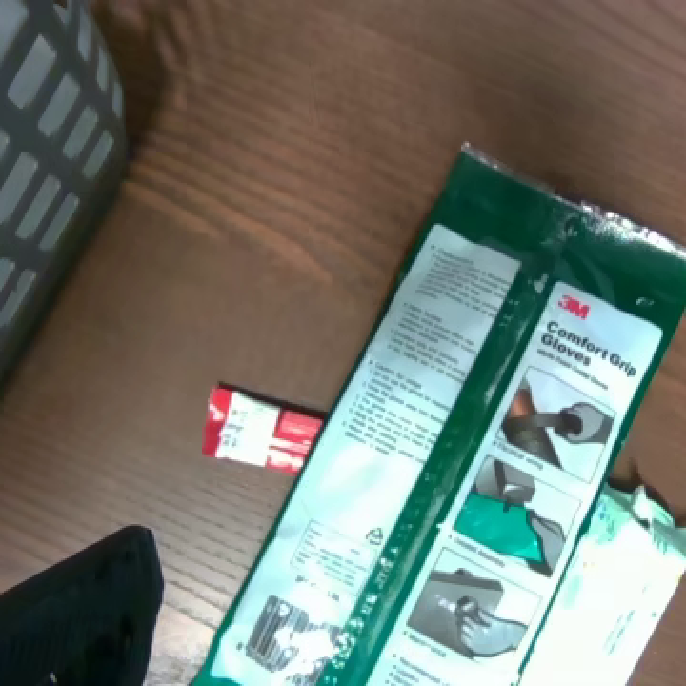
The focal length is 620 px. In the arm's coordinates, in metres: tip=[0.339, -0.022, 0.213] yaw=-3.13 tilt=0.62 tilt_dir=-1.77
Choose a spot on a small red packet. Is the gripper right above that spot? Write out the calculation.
Small red packet: pixel (263, 431)
Where the gripper would land: (369, 479)
Gap right in the picture ≈ -0.053 m
Gap up in the picture ≈ 0.022 m
Picture right, in the arm's axes = (cos(yaw), sin(yaw)) = (cos(-3.13), sin(-3.13)) = (-1.000, -0.012)
Picture up, in the arm's axes = (-sin(yaw), cos(yaw)) = (0.012, -1.000)
Move = gap right × picture right + gap up × picture up = -0.053 × (-1.000, -0.012) + 0.022 × (0.012, -1.000) = (0.053, -0.021) m
New position = tip + move = (0.339, -0.022) + (0.053, -0.021) = (0.392, -0.043) m
Distance to move = √(0.053² + (-0.021)²) = 0.057 m
Lined up (within 0.02 m)? 0.057 ≥ 0.02, so no
